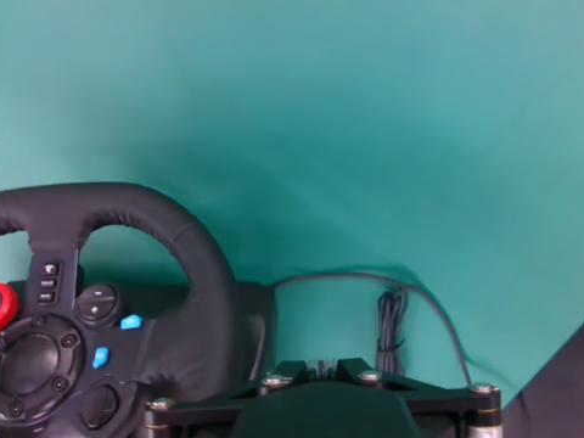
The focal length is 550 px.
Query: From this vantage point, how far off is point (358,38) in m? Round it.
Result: 0.43 m.
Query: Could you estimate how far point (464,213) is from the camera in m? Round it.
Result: 0.45 m.
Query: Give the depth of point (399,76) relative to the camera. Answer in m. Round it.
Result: 0.43 m.
